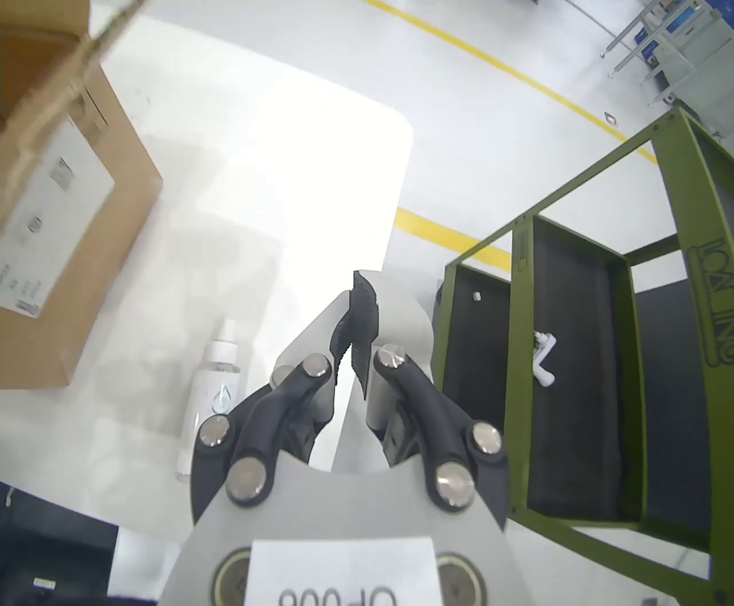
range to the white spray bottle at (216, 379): 24.6 centimeters
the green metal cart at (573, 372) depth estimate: 61.1 centimeters
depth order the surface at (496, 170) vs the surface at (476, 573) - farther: the surface at (496, 170)
